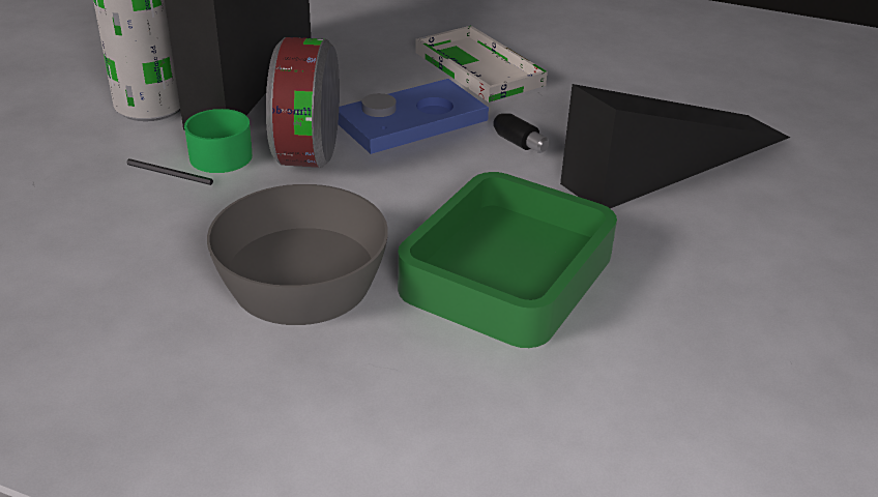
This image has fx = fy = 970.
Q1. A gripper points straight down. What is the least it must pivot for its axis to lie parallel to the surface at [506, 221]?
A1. 90 deg

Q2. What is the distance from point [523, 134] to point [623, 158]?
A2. 4in

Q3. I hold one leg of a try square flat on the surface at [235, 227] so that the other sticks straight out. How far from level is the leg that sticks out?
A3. 16 deg

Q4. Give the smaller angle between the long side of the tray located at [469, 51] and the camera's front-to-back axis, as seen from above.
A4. 35 deg

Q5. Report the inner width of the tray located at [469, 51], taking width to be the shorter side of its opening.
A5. 2in

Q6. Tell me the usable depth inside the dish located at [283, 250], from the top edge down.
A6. 1in

